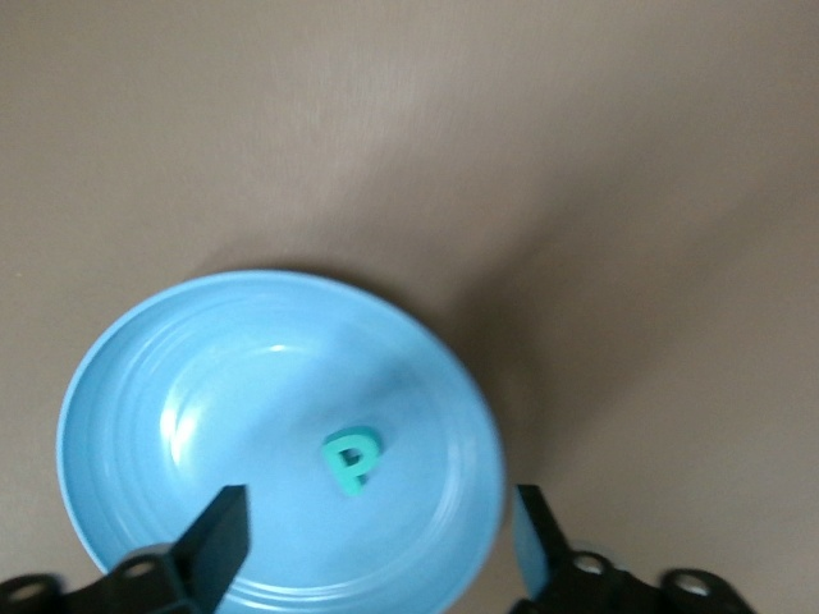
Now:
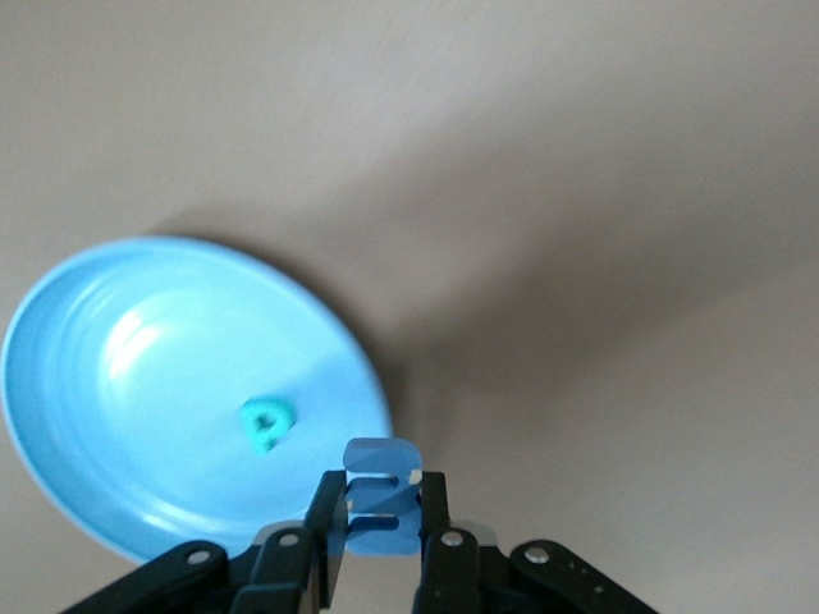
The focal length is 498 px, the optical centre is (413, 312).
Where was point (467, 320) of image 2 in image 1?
[543, 285]
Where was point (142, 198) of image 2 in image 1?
[175, 243]
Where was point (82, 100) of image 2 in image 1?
[99, 157]
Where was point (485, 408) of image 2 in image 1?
[586, 380]
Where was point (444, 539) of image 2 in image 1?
on the gripper
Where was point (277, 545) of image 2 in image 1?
on the gripper
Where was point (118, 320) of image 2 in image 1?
[172, 381]
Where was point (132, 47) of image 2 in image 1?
[140, 91]
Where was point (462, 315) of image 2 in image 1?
[536, 280]
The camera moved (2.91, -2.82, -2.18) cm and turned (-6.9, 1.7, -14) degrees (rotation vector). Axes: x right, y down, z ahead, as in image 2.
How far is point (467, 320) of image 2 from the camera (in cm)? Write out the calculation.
Match in image 1: (543, 285)
Lens distortion: small
Corrected for the turn = (543, 285) rotated by (6.9, -1.7, 14) degrees = (539, 256)
Parallax in x = 539 - 467 = 72 px
Pixels from centre = 539 - 413 = 126 px
Depth = (focal length * move right - pixels from centre * move ahead) / parallax = (498 * 2.91 - 126 * (-2.18)) / 72 = (1449.18 - (-274.68)) / 72 = 1723.86 / 72 = 23.9 cm
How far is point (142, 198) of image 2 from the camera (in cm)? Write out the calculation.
Match in image 1: (175, 243)
Lens distortion: small
Corrected for the turn = (175, 243) rotated by (6.9, -1.7, 14) degrees = (181, 119)
Parallax in y = 119 - 198 = -79 px
Pixels from centre = 119 - 312 = -193 px
Depth = (focal length * move down - pixels from centre * move ahead) / parallax = (498 * (-2.82) - (-193) * (-2.18)) / (-79) = (-1404.36 - 420.74) / (-79) = -1825.1 / (-79) = 23.1 cm
